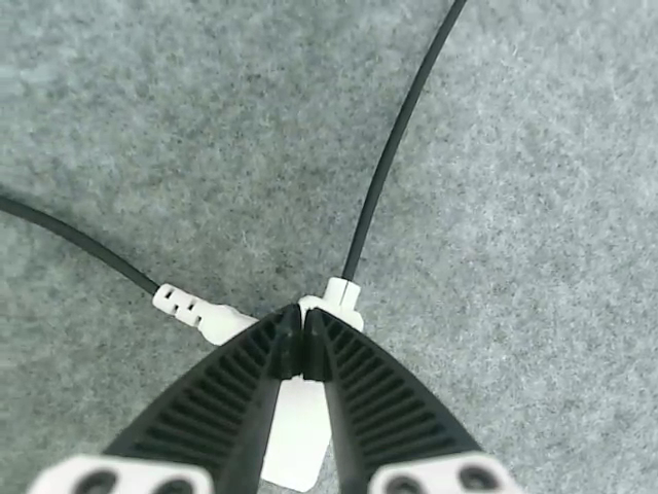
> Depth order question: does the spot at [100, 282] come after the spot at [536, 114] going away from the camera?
no
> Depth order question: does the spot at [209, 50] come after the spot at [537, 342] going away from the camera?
no
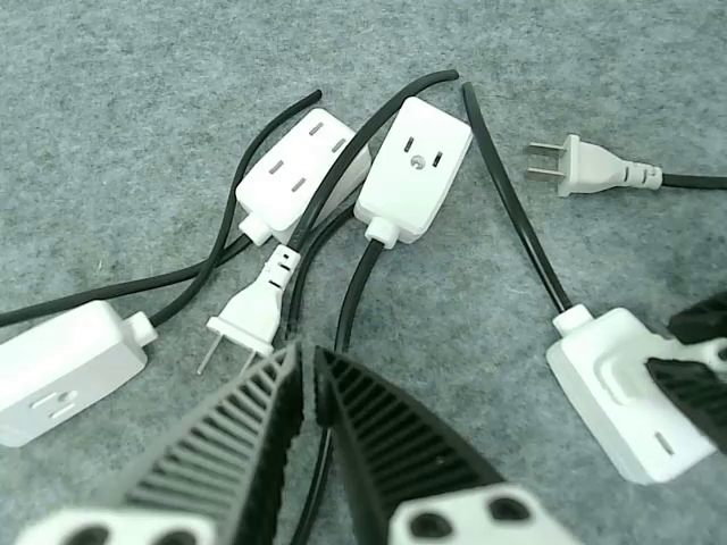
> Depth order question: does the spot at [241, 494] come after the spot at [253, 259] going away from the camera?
no
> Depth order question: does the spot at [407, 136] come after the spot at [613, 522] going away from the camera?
yes
